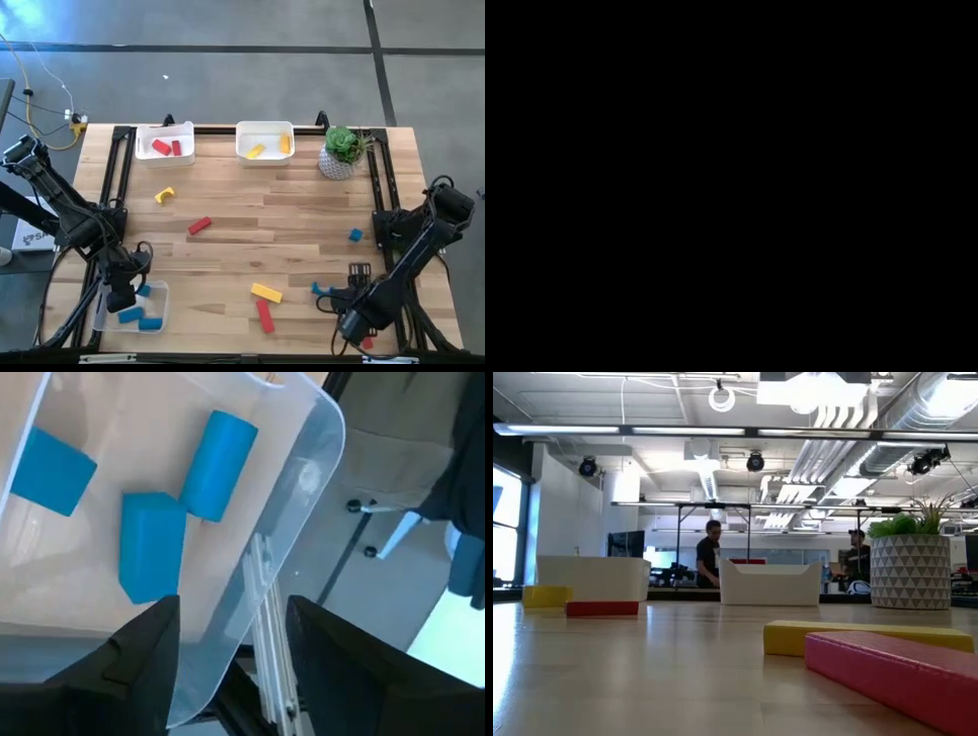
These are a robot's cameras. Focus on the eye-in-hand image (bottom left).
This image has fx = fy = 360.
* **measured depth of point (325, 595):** 198.2 centimetres.
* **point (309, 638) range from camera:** 9.1 centimetres.
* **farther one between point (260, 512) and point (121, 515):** Point (260, 512).
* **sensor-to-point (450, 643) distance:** 239.6 centimetres.
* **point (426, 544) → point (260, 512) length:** 227.6 centimetres.
